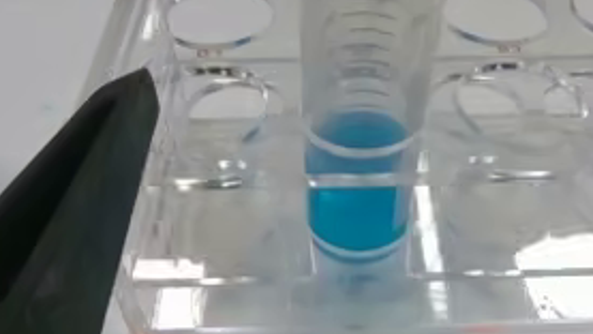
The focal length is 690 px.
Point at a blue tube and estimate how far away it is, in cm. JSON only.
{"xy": [369, 63], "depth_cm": 13.4}
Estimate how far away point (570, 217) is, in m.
0.213
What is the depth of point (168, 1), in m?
0.185
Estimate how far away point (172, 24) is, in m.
0.181
